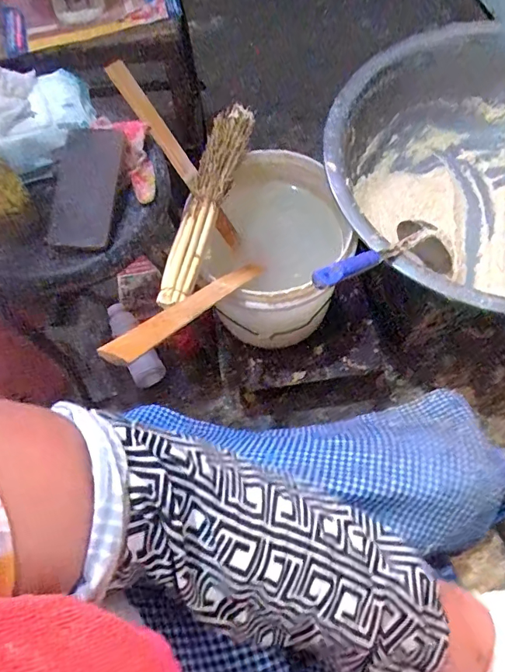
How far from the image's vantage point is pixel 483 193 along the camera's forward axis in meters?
0.801

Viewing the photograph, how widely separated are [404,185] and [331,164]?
0.705 ft

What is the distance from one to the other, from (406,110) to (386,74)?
3.10 inches

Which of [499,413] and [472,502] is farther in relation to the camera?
[499,413]

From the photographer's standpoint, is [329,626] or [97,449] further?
[329,626]

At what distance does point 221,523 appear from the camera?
240 mm

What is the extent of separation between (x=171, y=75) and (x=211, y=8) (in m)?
0.154

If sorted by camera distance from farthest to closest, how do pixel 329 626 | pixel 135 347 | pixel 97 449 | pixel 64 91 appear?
1. pixel 64 91
2. pixel 135 347
3. pixel 329 626
4. pixel 97 449

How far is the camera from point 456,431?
1.467 ft

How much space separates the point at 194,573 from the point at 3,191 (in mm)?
501

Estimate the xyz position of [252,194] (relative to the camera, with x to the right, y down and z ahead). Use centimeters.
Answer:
(-0.1, -23.0, 73.7)

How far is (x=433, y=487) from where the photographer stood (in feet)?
1.315

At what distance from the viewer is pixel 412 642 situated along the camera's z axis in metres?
0.264

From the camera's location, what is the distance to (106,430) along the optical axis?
22.3 cm

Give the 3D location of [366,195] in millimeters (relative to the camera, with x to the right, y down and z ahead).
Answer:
(194, -240, 775)

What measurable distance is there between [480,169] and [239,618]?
83.8 cm

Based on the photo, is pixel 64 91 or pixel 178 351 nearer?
pixel 64 91

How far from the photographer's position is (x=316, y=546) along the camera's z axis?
10.39 inches

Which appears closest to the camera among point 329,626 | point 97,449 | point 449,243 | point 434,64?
point 97,449

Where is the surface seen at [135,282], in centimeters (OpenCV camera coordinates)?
(-26.5, -12.2, 103.1)

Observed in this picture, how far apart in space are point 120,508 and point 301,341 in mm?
633

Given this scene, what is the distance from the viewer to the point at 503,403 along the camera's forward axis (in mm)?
899

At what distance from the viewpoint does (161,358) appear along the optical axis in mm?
874
